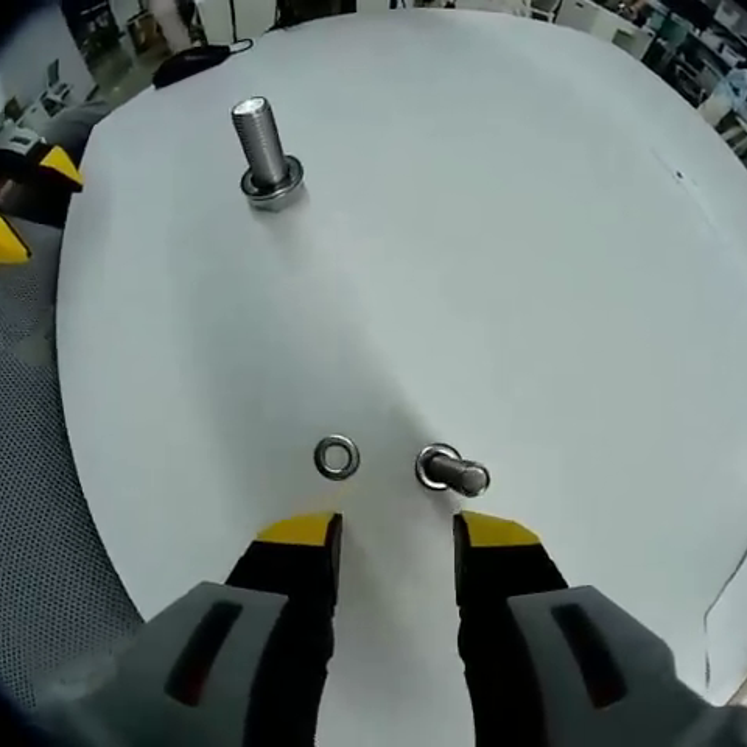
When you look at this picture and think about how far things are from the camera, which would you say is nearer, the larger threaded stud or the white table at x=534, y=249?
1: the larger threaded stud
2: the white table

1

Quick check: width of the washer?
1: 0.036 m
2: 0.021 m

2

